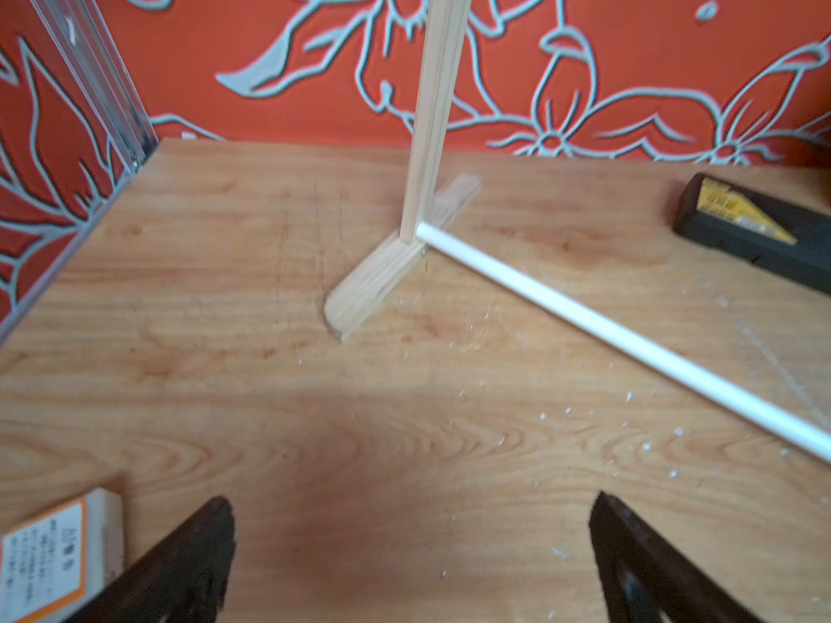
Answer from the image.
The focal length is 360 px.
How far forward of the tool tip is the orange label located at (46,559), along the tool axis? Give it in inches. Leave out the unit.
1.3
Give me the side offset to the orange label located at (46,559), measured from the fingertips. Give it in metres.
left 0.162
